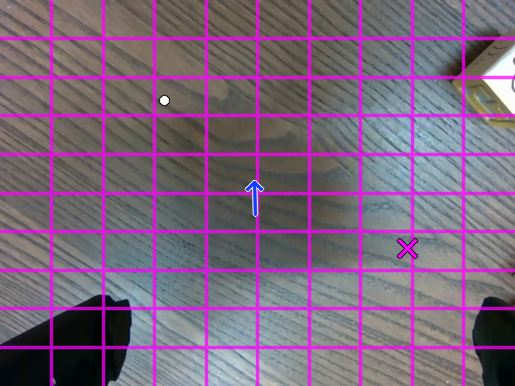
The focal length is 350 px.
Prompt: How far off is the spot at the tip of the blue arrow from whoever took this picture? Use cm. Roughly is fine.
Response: 18 cm

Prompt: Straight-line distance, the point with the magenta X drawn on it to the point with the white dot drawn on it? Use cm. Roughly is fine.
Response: 15 cm

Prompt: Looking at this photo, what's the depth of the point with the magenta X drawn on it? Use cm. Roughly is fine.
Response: 18 cm

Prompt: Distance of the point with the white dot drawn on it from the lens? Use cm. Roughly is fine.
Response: 18 cm

